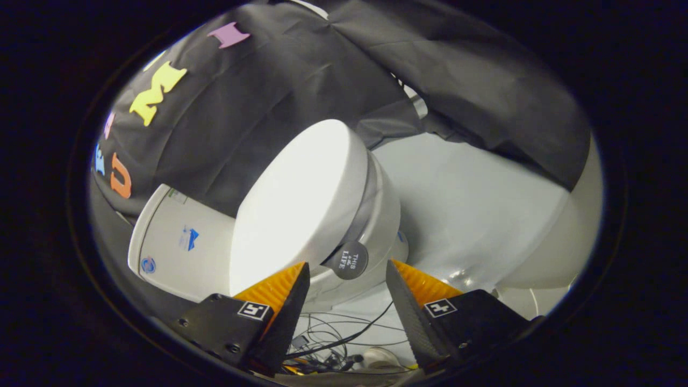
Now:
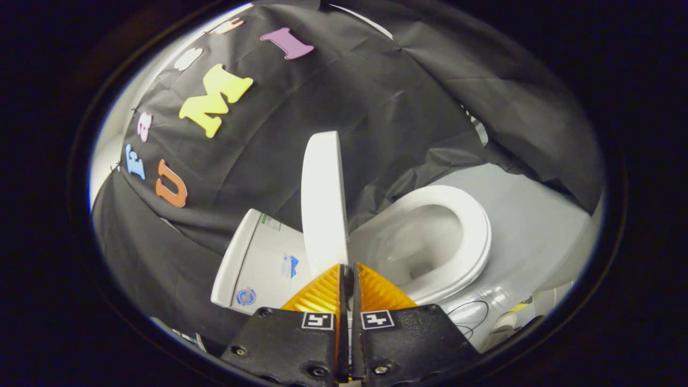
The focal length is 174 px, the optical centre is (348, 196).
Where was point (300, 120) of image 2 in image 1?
[223, 101]
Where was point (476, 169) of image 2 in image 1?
[410, 139]
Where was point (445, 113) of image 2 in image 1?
[374, 83]
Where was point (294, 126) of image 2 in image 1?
[218, 107]
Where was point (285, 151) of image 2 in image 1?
[210, 131]
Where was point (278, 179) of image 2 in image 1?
[204, 160]
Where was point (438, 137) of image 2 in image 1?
[368, 108]
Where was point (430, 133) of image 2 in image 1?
[358, 104]
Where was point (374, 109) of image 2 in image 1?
[297, 83]
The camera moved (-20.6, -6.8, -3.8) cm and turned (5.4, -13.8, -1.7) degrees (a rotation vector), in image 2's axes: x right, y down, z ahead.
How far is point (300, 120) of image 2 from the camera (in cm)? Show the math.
In image 1: (223, 101)
Lens distortion: too large to triangulate
Depth ≈ 76.4 cm
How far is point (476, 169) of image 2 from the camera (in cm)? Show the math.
In image 1: (410, 139)
Lens distortion: too large to triangulate
Depth ≈ 74.2 cm
